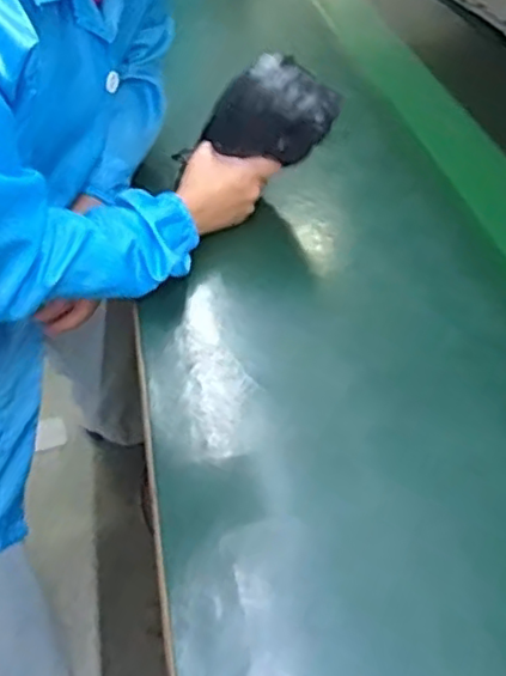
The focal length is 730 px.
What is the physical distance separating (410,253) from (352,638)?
441 millimetres

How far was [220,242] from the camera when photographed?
80.1 cm

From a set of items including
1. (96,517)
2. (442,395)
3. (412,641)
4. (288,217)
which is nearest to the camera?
(412,641)

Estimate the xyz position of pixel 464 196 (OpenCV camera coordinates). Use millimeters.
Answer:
(261, -174, 884)

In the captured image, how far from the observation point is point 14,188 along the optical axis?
1.778ft

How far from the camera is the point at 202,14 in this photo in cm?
213.6

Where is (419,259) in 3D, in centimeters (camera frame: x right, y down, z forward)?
(18.7, -8.9, 81.6)

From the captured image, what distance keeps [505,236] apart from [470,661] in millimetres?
479

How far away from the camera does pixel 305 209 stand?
85.9cm

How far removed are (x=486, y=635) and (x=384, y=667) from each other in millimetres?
72

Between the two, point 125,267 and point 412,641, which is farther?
point 125,267

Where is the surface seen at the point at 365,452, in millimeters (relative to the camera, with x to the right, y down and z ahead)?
(91, 90, 610)

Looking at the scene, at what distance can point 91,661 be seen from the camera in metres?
1.24

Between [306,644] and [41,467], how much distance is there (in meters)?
1.07

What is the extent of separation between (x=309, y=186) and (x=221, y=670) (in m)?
0.56

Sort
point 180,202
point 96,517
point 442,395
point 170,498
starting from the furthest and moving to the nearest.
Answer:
point 96,517 → point 180,202 → point 442,395 → point 170,498

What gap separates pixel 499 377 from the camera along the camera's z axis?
667 mm

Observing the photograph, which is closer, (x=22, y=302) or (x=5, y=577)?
(x=22, y=302)

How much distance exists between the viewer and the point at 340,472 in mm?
597

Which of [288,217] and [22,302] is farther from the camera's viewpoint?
[288,217]

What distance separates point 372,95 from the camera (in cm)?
103.5

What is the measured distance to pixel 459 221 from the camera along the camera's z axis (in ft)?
2.79

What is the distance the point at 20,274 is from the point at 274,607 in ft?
1.03
